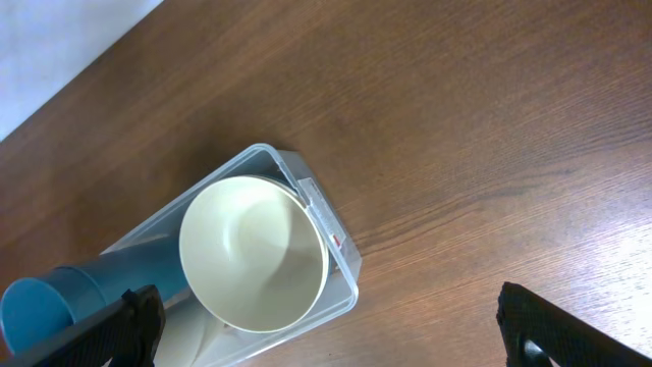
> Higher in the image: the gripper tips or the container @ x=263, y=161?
In the image, the container @ x=263, y=161 appears higher than the gripper tips.
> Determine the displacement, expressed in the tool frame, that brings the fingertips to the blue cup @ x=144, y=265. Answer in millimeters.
Shift 199 millimeters left, 163 millimeters down and 218 millimeters forward.
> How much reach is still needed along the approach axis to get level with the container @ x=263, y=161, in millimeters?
Looks like 250 millimeters.
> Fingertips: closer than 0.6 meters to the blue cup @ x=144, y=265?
Yes.
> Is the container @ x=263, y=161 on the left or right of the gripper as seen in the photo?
I'm going with left.
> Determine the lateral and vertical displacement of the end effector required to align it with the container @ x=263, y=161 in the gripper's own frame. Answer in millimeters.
Shift 64 millimeters left and 52 millimeters down.
